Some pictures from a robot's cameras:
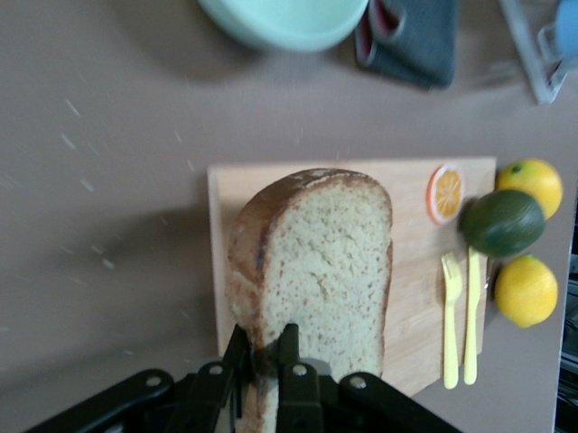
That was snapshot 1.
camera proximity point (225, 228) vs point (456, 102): point (225, 228)
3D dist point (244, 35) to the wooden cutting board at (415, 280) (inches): 10
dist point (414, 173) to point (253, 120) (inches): 6
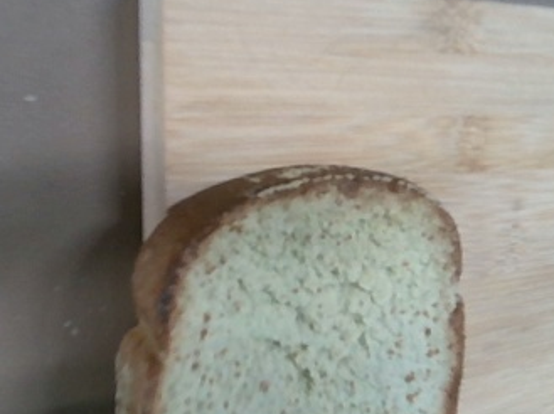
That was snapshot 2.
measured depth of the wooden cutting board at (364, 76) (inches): 8
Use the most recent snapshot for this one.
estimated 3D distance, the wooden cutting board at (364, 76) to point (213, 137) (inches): 2
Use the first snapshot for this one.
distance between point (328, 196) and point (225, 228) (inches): 4
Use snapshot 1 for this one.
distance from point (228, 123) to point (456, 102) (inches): 10
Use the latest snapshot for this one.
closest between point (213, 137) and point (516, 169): point (213, 137)
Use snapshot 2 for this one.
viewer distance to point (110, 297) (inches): 7
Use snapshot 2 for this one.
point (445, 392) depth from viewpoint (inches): 8
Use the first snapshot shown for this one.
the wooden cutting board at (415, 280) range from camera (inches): 13
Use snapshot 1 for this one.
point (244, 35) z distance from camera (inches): 7
